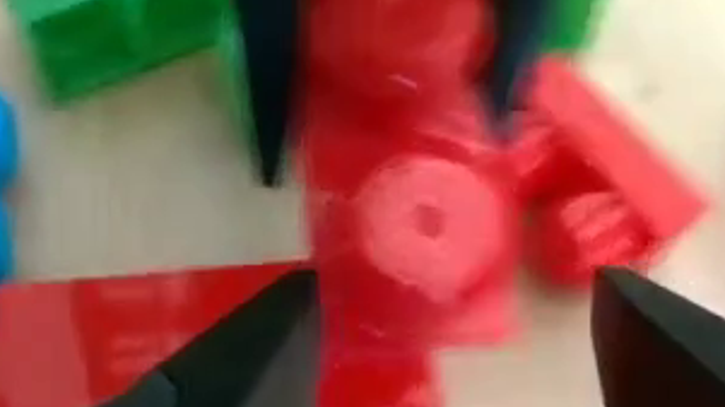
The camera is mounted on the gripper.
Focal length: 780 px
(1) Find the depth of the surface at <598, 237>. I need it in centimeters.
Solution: 20.1 centimeters
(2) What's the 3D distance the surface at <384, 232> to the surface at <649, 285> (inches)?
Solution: 1.4 inches
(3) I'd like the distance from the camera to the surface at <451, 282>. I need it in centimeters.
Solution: 10.1 centimeters
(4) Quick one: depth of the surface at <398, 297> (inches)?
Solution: 4.0 inches
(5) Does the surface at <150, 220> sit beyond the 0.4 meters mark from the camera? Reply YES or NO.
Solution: NO
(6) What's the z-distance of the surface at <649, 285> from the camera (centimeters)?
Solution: 9.9 centimeters
